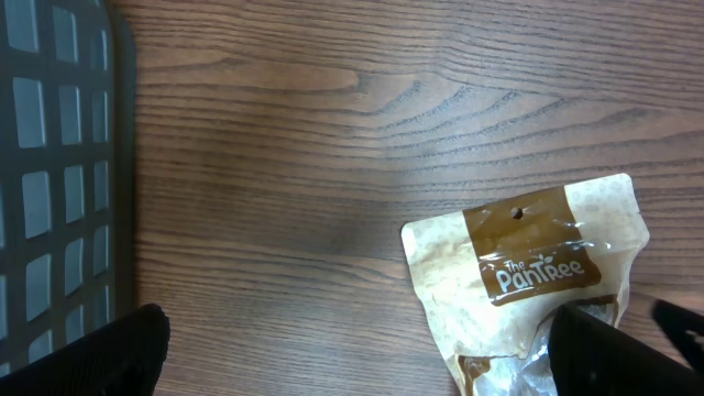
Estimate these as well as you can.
<question>How far is it, along the gripper's heading, from the fingertips to the dark grid?</question>
<answer>7.5 cm</answer>
<question>Fingertips: closer than 10 cm to the tan Pantree snack pouch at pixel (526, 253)? True or false?</question>
<answer>false</answer>
<question>Which side would I find the dark grid on relative to my fingers, left or right?</question>
<answer>left</answer>
